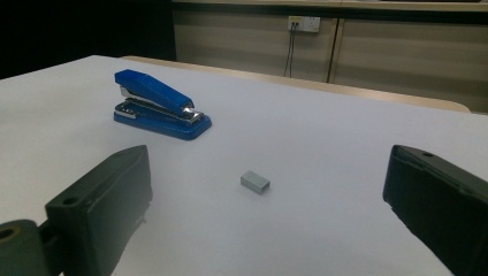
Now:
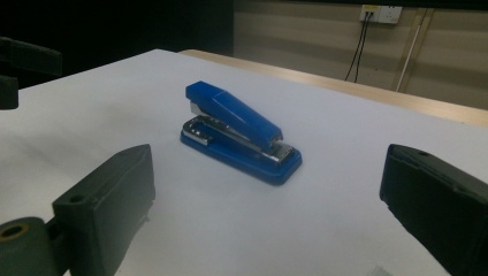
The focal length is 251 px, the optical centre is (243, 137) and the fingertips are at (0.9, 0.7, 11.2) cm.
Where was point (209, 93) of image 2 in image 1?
[134, 77]
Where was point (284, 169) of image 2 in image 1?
[195, 127]
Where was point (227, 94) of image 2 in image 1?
[149, 77]
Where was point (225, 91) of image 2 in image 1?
[148, 75]
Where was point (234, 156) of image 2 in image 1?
[156, 124]
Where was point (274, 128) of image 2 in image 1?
[185, 97]
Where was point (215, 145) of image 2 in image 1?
[142, 118]
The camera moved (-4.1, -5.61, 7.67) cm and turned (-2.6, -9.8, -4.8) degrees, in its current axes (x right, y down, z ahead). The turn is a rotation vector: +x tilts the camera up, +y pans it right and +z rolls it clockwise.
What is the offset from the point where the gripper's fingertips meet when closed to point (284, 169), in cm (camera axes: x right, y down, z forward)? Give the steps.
Match in image 1: (195, 127)
Lens distortion: small
With the camera's turn undone = (195, 127) rotated by (2.6, 9.8, 4.8) degrees = (240, 114)
Shift in y = 114 - 169 = -55 px
Pixels from centre = 114 - 137 = -23 px
Depth = (focal length · move down - pixels from centre · move ahead) / shift = (251 · (-5.61) - (-23) · 7.67) / (-55) = (-1408.11 - (-176.41)) / (-55) = -1231.7 / (-55) = 22.4 cm
Right of the camera = (x - centre x) · depth / focal length = (284 - 243) · 22.4 / 251 = 3.7 cm
Down from the camera = (y - centre y) · depth / focal length = (169 - 137) · 22.4 / 251 = 2.9 cm
Offset = (right, down, depth) - fingertips = (3.7, 2.9, 22.4) - (0.9, 0.7, 11.2) = (2.8, 2.2, 11.2) cm
Between the fingers? no
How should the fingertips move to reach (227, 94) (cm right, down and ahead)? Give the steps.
Match in image 1: (149, 77)
Lens distortion: small
With the camera's turn undone = (149, 77) rotated by (2.6, 9.8, 4.8) degrees = (200, 62)
Shift in y = 62 - 94 = -32 px
Pixels from centre = 62 - 137 = -75 px
Depth = (focal length · move down - pixels from centre · move ahead) / shift = (251 · (-5.61) - (-75) · 7.67) / (-32) = (-1408.11 - (-575.25)) / (-32) = -832.86 / (-32) = 26.0 cm
Right of the camera = (x - centre x) · depth / focal length = (227 - 243) · 26.0 / 251 = -1.7 cm
Down from the camera = (y - centre y) · depth / focal length = (94 - 137) · 26.0 / 251 = -4.5 cm
Offset = (right, down, depth) - fingertips = (-1.7, -4.5, 26.0) - (0.9, 0.7, 11.2) = (-2.6, -5.2, 14.8) cm
Between the fingers? no
